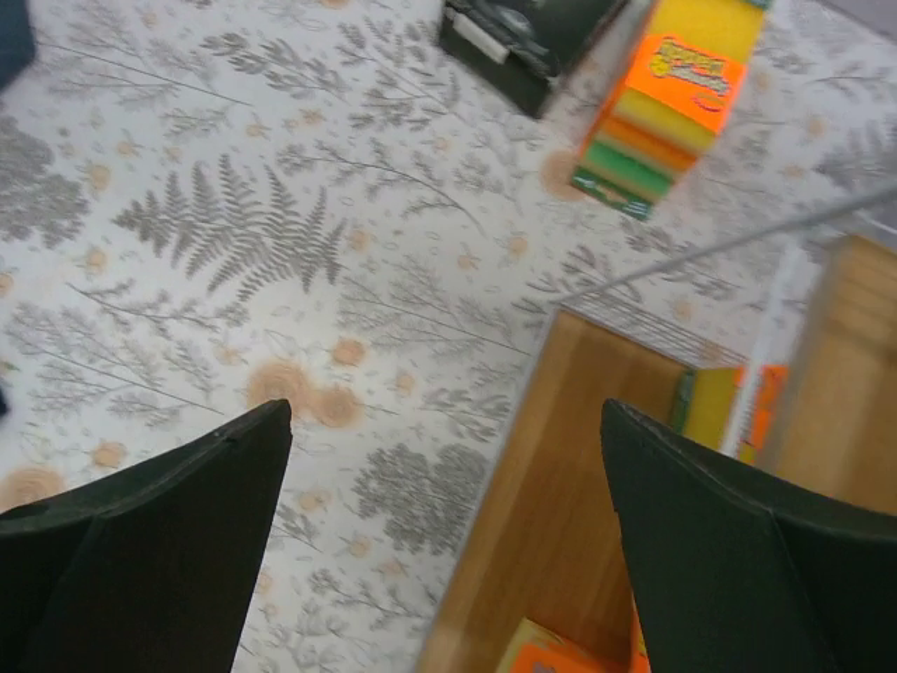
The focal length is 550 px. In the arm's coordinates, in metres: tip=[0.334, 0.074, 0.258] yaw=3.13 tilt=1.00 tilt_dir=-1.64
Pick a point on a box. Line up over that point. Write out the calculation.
Box: at (524, 45)
Spot straight below the gripper: (414, 411)
Offset right in the image ≈ 0.068 m
Offset up in the image ≈ 0.242 m
Image right, in the arm's axes = (cos(yaw), sin(yaw)) = (cos(3.13), sin(3.13)) = (-1.000, 0.012)
Image up, in the arm's axes = (-sin(yaw), cos(yaw)) = (-0.012, -1.000)
Move = offset right * image right + offset up * image up = 0.068 * (-1.000, 0.012) + 0.242 * (-0.012, -1.000) = (-0.071, -0.241) m
New position = tip + move = (0.334, 0.074) + (-0.071, -0.241) = (0.263, -0.167) m
Distance to move = sqrt((-0.071)^2 + (-0.241)^2) = 0.251 m
Lined up already (within 0.02 m)? 0.251 >= 0.02, so no
